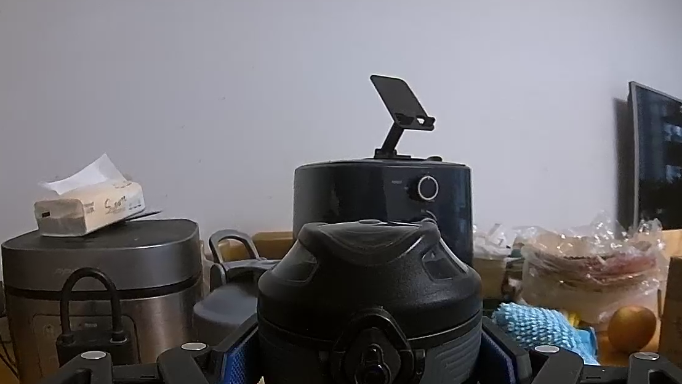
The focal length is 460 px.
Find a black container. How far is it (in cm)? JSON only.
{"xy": [370, 315], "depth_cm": 9.3}
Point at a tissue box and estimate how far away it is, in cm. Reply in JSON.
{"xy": [86, 209], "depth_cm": 41.8}
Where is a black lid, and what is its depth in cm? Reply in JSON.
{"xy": [339, 270], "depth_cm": 10.1}
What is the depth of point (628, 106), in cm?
140.4
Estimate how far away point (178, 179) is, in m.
0.885
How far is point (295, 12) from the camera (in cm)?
96.0
